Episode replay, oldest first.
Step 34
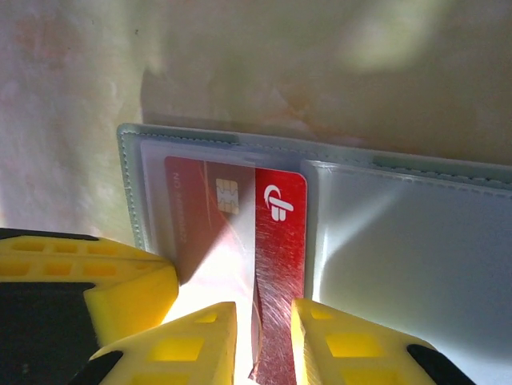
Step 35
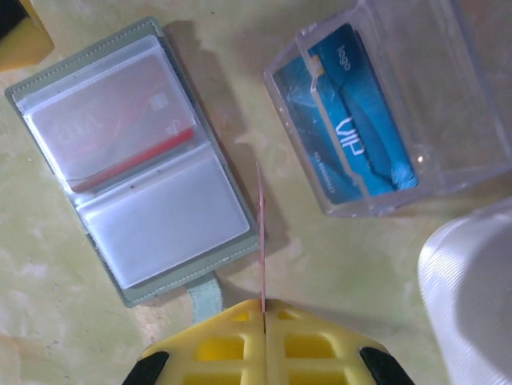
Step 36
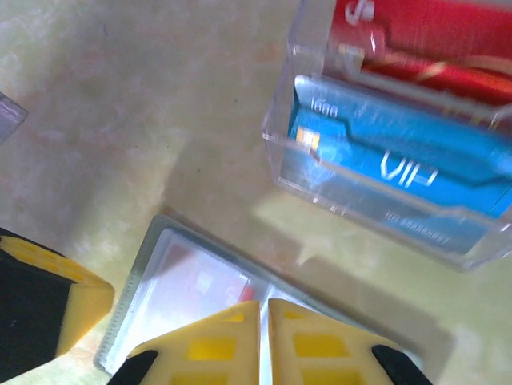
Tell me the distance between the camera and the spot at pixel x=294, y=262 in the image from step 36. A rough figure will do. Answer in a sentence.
I'd say 0.17 meters.
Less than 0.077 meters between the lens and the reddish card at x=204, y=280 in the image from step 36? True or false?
false
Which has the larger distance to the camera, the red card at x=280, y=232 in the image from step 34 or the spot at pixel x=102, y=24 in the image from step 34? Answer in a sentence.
The spot at pixel x=102, y=24 in the image from step 34 is further.
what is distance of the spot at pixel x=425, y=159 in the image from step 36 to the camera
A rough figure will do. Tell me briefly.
Depth: 0.12 meters.
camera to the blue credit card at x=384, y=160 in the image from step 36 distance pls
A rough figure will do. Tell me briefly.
Approximately 0.13 meters.
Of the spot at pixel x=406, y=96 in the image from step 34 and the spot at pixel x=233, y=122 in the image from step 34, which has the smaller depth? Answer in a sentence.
It looks like the spot at pixel x=406, y=96 in the image from step 34 is nearer.
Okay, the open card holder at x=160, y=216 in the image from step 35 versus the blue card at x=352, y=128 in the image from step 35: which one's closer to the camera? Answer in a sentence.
The blue card sits closer.
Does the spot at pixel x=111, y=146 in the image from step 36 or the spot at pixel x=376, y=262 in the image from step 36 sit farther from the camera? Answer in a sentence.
The spot at pixel x=111, y=146 in the image from step 36 is further away.
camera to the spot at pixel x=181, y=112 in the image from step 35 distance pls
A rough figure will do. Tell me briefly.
Depth: 0.19 meters.
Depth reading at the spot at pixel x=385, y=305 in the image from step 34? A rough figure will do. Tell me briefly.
Around 0.09 meters.
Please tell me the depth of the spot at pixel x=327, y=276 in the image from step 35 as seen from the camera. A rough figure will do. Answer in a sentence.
It's 0.22 meters away.
